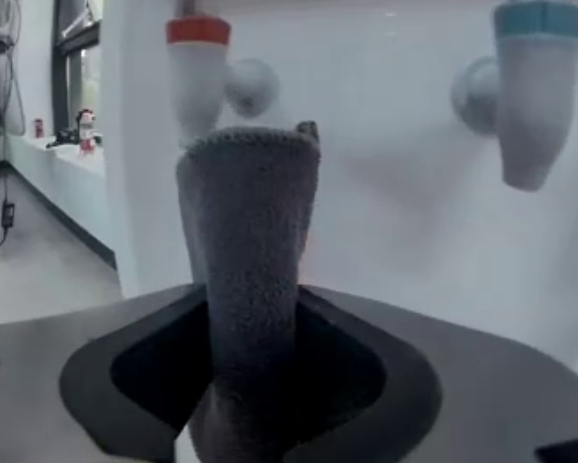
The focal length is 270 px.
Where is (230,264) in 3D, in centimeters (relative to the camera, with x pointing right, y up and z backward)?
(-1.7, -1.0, -8.0)

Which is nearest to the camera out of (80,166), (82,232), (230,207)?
(230,207)

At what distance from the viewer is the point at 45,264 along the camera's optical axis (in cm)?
86.5

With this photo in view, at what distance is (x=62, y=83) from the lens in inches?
52.65

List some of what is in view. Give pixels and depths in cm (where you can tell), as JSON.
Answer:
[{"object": "cloth", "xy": [248, 241], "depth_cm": 7.8}, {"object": "red tap", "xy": [200, 75]}, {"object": "blue tap", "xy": [536, 83]}]

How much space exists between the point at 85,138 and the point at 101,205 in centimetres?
41.0

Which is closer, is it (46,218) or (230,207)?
(230,207)

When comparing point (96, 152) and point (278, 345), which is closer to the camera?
point (278, 345)

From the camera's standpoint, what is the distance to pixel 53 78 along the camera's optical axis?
1.27m

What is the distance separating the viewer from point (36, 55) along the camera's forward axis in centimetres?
110.2

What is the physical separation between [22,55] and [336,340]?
234.2 cm

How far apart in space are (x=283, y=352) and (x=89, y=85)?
194.6 centimetres

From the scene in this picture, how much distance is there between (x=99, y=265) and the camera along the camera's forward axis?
0.93 metres

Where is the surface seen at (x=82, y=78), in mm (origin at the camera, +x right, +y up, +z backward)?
(-1381, 954, -1267)

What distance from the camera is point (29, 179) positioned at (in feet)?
4.26

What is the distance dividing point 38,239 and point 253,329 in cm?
146.0

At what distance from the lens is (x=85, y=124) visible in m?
0.91

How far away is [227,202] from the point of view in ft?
0.24
